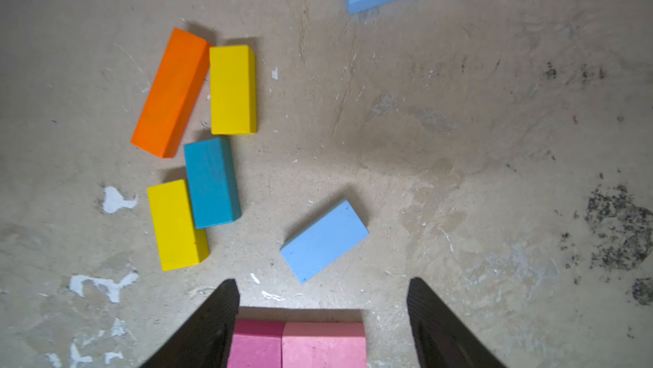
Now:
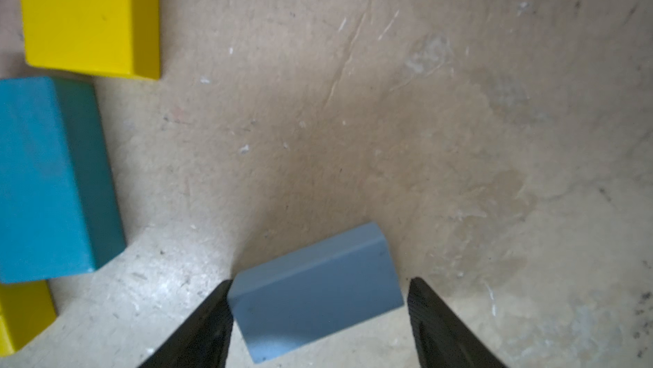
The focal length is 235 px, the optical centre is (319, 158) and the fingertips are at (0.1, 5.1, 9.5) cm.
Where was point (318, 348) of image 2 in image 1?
[341, 273]
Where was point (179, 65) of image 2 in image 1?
[264, 126]
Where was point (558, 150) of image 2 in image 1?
[471, 144]
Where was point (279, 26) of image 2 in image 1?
[308, 102]
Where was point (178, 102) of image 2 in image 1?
[264, 142]
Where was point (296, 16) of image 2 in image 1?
[315, 96]
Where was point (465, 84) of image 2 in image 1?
[406, 115]
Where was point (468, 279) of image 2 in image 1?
[429, 227]
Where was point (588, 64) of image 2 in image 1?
[477, 95]
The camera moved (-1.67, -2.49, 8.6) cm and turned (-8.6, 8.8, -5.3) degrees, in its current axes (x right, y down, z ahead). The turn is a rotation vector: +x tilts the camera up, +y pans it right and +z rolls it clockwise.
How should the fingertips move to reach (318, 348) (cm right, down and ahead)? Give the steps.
Same point in image 1: (341, 273)
Lens distortion: small
With the camera's turn undone = (341, 273) rotated by (8.6, -8.8, 5.3) degrees = (296, 232)
Parallax in y = 232 - 348 = -116 px
Pixels from centre = 232 - 158 = 74 px
Depth = (focal length × move down - pixels from centre × move ahead) / parallax = (235 × (-2.49) - 74 × 8.6) / (-116) = (-585.15 - 636.4) / (-116) = -1221.55 / (-116) = 10.5 cm
Right of the camera ≈ -0.1 cm
Down from the camera ≈ 7.9 cm
Offset = (right, down, depth) - fingertips = (-0.1, 7.9, 10.5) - (0.1, 5.1, 9.5) = (-0.2, 2.8, 1.0) cm
Between the fingers? no
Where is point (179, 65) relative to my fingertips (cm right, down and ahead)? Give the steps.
Same point in image 1: (264, 126)
Lens distortion: small
With the camera's turn undone = (264, 126) rotated by (8.6, -8.8, 5.3) degrees = (227, 79)
Parallax in x = 227 - 179 = 48 px
Pixels from centre = 227 - 319 = -92 px
Depth = (focal length × move right - pixels from centre × move ahead) / parallax = (235 × (-1.67) - (-92) × 8.6) / 48 = (-392.45 - (-791.2)) / 48 = 398.75 / 48 = 8.3 cm
Right of the camera ≈ -5.0 cm
Down from the camera ≈ -3.1 cm
Offset = (right, down, depth) - fingertips = (-5.0, -3.1, 8.3) - (0.1, 5.1, 9.5) = (-5.1, -8.2, -1.2) cm
Between the fingers? no
